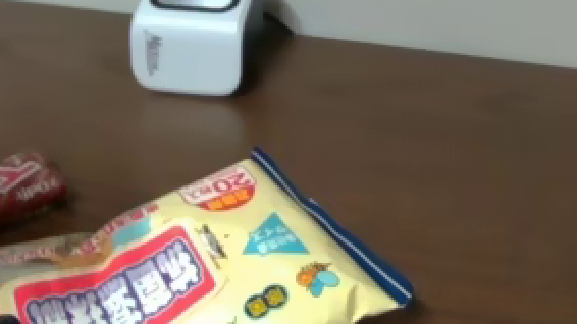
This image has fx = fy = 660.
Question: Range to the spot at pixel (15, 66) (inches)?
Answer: Roughly 22.7 inches.

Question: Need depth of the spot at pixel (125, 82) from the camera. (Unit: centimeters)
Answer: Roughly 55.1 centimeters.

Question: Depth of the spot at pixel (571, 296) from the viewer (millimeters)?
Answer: Roughly 338 millimeters.

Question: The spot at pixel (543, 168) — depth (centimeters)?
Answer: Roughly 44.1 centimeters.

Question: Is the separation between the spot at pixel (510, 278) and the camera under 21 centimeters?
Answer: No.

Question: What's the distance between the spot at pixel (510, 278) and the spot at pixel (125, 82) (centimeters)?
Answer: Roughly 34.6 centimeters.

